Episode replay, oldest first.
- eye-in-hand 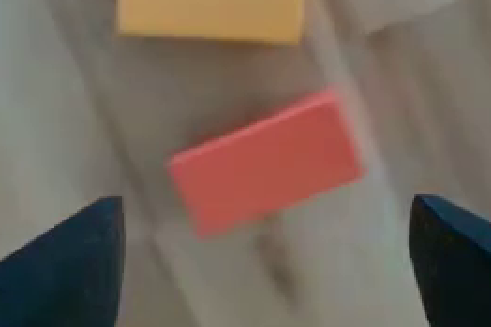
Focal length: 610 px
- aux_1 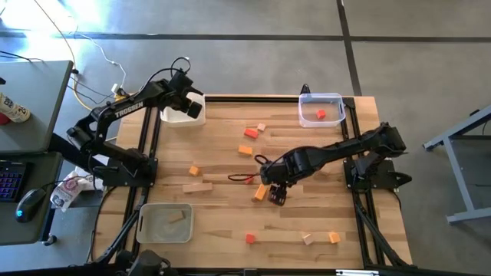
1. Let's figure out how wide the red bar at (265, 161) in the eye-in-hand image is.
0.030 m
